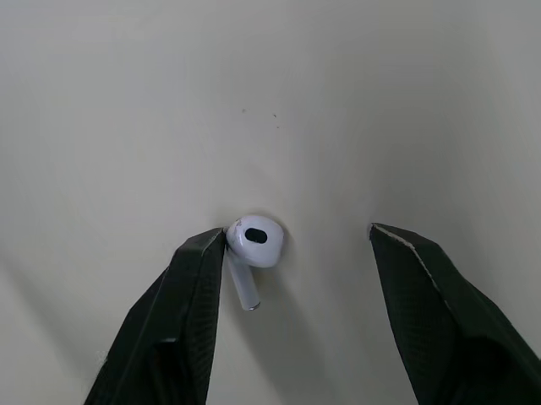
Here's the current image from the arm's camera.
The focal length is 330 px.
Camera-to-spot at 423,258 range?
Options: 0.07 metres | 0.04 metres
0.07 metres
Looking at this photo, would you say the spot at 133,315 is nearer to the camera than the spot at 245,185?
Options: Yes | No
Yes
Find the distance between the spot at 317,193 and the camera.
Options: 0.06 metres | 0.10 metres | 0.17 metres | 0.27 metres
0.10 metres
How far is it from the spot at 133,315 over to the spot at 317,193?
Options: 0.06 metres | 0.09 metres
0.06 metres
